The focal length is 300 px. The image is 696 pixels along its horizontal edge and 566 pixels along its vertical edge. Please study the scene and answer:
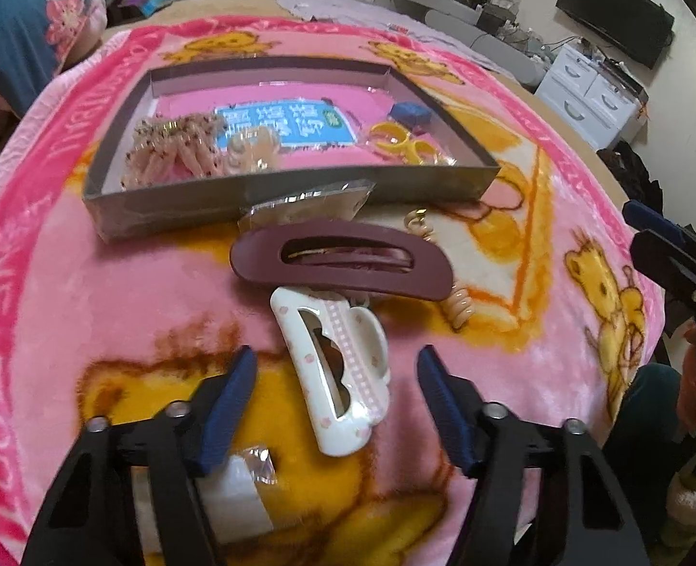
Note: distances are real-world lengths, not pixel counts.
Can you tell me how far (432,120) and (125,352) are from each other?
33.1 centimetres

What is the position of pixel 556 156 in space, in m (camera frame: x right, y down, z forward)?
(0.379, -0.225, 0.402)

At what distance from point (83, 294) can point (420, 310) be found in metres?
0.196

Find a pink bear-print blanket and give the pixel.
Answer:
[71,285]

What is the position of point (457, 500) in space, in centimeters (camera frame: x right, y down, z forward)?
(5.5, 10.7, 11.1)

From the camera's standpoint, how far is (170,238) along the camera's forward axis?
0.153 metres

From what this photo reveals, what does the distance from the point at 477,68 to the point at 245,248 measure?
2.789ft

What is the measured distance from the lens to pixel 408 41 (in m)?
0.556

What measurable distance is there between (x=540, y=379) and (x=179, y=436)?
0.642 feet

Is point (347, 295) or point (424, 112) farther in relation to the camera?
point (424, 112)

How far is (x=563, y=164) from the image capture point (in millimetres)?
395

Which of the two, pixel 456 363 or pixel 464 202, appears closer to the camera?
pixel 456 363

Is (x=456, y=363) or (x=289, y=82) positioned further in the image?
(x=289, y=82)

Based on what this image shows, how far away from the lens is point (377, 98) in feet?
1.027

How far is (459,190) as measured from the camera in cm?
22.0

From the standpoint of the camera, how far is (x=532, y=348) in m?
0.167

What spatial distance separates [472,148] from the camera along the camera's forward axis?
239mm

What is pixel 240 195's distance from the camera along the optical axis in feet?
0.498
